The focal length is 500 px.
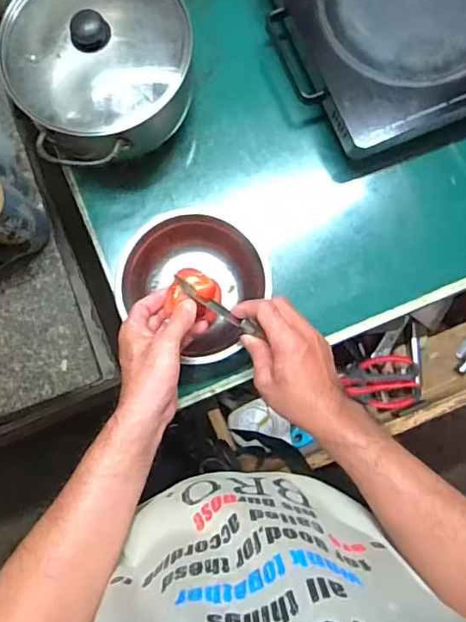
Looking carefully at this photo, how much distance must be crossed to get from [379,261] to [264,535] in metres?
0.417

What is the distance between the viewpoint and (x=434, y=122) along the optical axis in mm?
638

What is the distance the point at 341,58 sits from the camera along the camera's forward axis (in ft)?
2.026

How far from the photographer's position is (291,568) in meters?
0.321

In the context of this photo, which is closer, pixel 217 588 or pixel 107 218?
pixel 217 588

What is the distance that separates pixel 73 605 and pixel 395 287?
0.506 metres

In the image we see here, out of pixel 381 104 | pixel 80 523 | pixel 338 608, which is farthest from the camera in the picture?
pixel 381 104

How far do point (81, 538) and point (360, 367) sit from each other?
19.61 inches

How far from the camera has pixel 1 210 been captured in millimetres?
523

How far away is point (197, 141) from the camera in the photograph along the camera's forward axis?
2.179ft

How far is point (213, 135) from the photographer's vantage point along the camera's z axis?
66.7cm

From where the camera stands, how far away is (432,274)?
0.671m

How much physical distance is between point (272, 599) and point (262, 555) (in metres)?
0.033

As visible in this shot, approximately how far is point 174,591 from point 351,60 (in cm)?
59.8

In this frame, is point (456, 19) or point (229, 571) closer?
point (229, 571)

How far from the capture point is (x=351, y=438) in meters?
0.454

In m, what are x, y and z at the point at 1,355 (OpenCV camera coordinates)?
(-0.314, 0.060, 0.661)

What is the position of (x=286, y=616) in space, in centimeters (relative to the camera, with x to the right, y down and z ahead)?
(3.0, 17.6, 29.8)

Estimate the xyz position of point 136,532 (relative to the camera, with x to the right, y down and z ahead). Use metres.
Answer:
(-0.088, 0.199, 0.454)

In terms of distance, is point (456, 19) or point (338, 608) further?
point (456, 19)

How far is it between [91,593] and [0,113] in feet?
2.037

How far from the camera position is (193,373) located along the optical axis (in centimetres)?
80.0

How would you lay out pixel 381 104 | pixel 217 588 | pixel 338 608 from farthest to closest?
pixel 381 104, pixel 217 588, pixel 338 608
